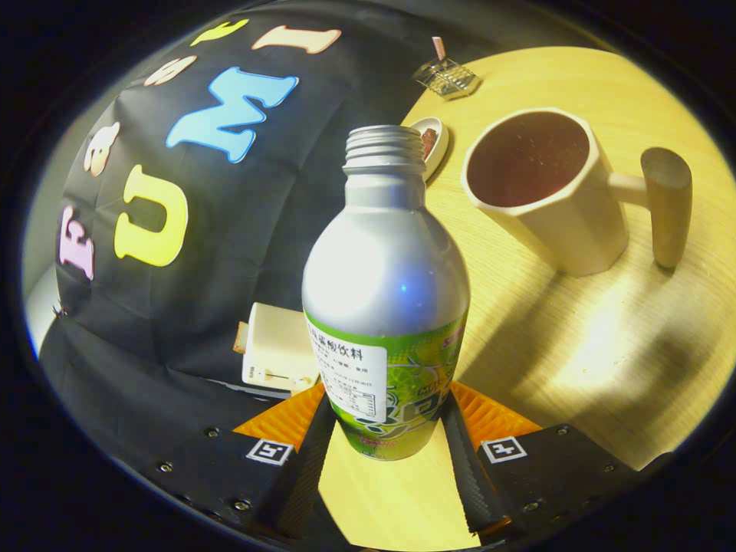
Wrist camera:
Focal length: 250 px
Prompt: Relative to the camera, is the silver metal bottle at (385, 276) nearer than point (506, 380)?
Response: Yep.

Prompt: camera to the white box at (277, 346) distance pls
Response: About 35.6 cm.

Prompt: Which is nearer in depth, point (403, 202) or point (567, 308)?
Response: Point (403, 202).

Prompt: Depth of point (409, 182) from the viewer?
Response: About 7.4 cm.

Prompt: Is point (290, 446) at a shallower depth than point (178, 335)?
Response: Yep.

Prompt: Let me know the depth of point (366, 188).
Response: About 7.4 cm.

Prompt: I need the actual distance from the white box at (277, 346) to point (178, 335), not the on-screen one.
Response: About 53.5 cm.

